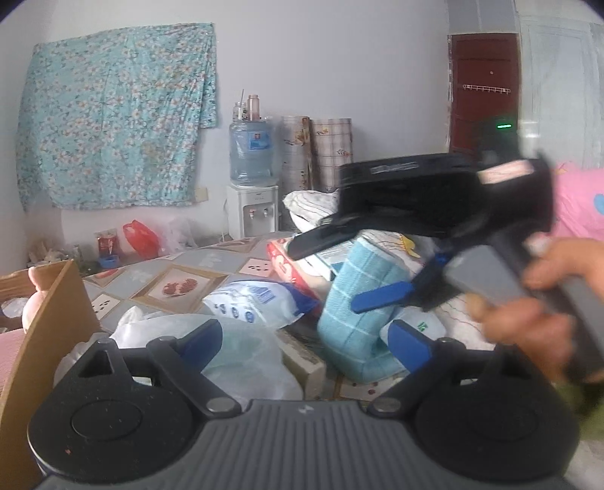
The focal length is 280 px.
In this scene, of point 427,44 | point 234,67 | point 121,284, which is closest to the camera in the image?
point 121,284

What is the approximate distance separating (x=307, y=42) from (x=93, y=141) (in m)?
1.587

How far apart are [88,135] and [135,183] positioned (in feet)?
1.575

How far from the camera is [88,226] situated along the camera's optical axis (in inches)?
58.62

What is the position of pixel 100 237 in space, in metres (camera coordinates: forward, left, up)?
(1.541, 1.371, 0.128)

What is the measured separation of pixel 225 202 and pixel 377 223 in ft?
5.921

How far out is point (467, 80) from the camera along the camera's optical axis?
2012mm

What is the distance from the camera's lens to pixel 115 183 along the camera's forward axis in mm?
1477

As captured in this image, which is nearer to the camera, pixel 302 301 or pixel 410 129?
pixel 302 301

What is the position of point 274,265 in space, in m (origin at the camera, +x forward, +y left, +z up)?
(0.481, 0.051, -0.016)

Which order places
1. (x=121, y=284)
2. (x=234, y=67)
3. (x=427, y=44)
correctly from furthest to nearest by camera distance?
(x=427, y=44) → (x=234, y=67) → (x=121, y=284)

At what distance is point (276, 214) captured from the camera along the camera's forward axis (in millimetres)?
1784

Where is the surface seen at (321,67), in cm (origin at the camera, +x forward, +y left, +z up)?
(169.9, -12.0, 135.5)

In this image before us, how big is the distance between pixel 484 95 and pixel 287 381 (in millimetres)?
2886

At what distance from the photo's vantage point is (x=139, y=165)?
1508 mm

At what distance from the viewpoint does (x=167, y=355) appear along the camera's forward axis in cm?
8.2

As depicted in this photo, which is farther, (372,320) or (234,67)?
(234,67)

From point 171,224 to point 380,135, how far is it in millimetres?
1712

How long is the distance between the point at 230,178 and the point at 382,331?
1.620 metres

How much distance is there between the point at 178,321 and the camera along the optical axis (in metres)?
0.208

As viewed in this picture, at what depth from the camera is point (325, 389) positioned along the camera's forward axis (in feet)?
0.897

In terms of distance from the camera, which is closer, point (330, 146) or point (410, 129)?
point (330, 146)

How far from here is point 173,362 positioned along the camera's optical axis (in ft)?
0.257
